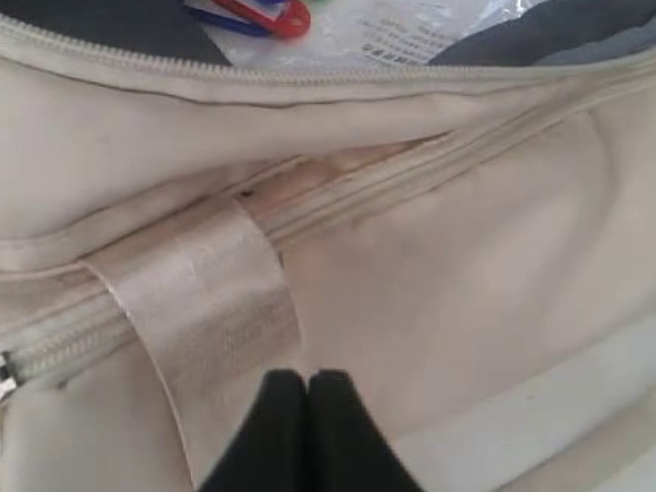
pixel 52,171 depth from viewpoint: 14.7cm
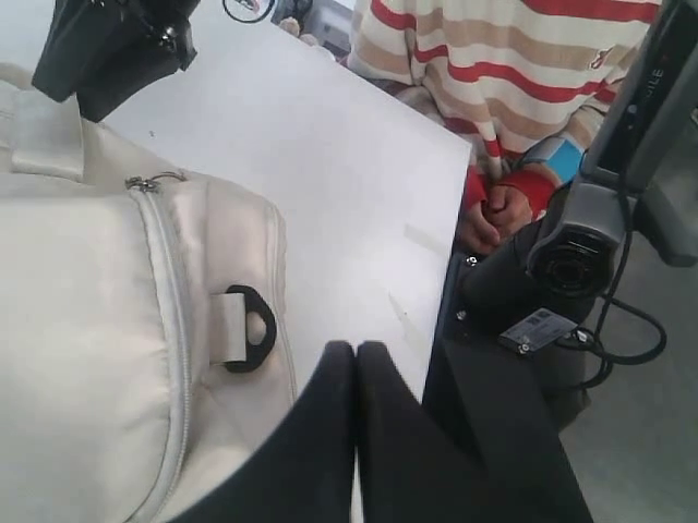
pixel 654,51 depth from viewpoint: 34.0cm
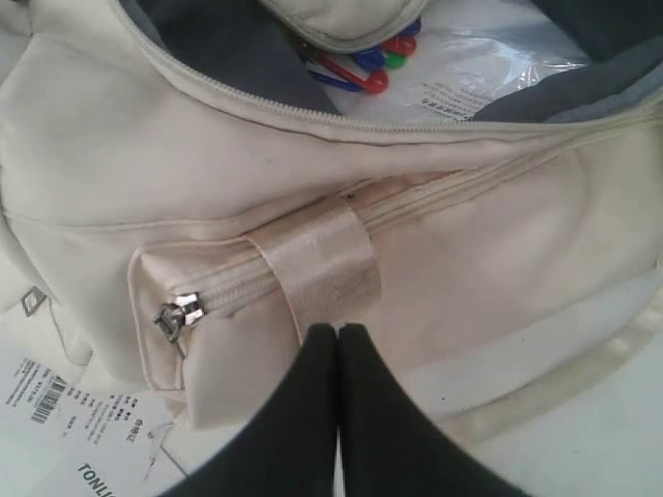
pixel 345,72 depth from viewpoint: 29.6cm
